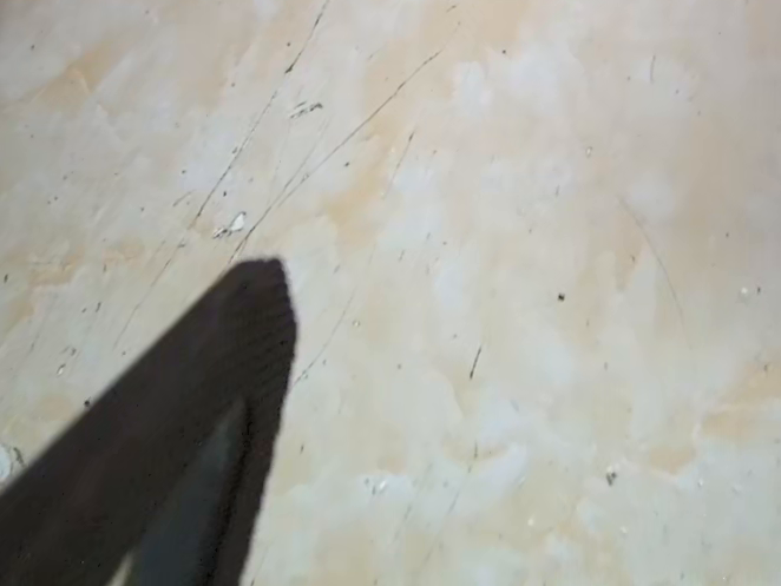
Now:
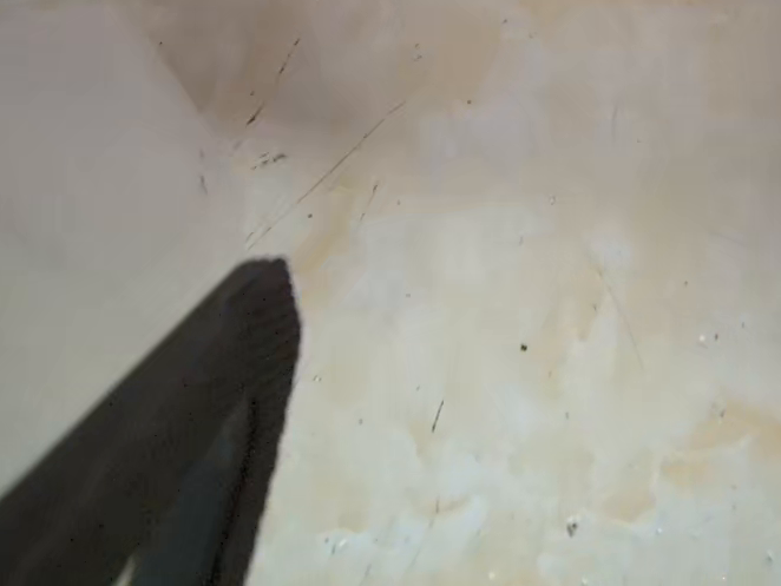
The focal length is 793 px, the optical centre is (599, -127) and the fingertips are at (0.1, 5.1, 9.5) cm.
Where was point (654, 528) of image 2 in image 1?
[695, 480]
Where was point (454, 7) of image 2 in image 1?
out of view
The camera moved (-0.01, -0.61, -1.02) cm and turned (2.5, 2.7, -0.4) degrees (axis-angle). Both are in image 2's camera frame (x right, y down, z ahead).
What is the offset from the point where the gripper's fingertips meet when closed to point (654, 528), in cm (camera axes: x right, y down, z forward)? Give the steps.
Match in image 1: (695, 480)
Lens distortion: small
Corrected for the turn = (695, 480) rotated by (-2.5, -2.7, 0.4) degrees = (656, 534)
Parallax in y = 534 - 528 = 6 px, too small to triangulate
Depth by eye ≈ 21.1 cm
Right of the camera ≈ 1.4 cm
Down from the camera ≈ 16.3 cm
Offset = (right, down, depth) - fingertips = (1.4, 16.3, 21.1) - (0.1, 5.1, 9.5) = (1.3, 11.2, 11.6) cm
Between the fingers? no
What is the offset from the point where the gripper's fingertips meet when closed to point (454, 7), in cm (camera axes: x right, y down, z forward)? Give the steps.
Match in image 1: out of view, so can't triangulate
Depth by eye ≈ 32.7 cm
Right of the camera ≈ -6.0 cm
Down from the camera ≈ 5.2 cm
Offset = (right, down, depth) - fingertips = (-6.0, 5.2, 32.7) - (0.1, 5.1, 9.5) = (-6.1, 0.1, 23.2) cm
Between the fingers? no
